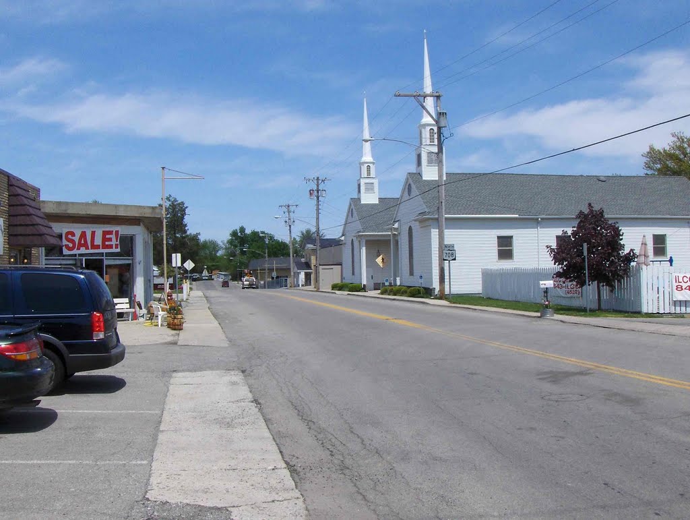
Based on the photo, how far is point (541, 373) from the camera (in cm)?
1122

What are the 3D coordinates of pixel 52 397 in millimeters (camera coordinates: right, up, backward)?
(-4414, -2072, -9930)

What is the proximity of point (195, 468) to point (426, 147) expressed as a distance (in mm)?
39126

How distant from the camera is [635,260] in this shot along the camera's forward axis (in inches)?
955

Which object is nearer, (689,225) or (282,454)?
(282,454)

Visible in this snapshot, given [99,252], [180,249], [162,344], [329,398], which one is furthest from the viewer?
[180,249]

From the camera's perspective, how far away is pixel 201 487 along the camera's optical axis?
5.98 m

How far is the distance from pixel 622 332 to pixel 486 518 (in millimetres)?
14471

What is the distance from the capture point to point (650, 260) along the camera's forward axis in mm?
40062

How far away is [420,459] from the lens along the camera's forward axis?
671 cm

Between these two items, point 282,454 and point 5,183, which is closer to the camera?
point 282,454

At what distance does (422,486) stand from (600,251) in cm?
1987

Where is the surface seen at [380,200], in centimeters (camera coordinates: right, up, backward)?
(339, 569, -6316)

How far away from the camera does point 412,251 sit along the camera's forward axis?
1754 inches

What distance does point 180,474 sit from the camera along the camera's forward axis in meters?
6.34

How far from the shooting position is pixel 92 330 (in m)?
10.0

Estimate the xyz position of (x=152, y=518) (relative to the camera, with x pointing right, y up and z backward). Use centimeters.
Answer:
(-152, -204, -520)

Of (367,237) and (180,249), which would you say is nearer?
(367,237)

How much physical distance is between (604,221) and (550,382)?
1583 centimetres

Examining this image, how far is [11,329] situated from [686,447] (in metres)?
7.53

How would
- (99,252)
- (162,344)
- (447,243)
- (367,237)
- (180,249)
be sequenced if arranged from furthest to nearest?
1. (180,249)
2. (367,237)
3. (447,243)
4. (99,252)
5. (162,344)

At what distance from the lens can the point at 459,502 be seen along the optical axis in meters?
5.50

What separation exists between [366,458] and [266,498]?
1458 mm
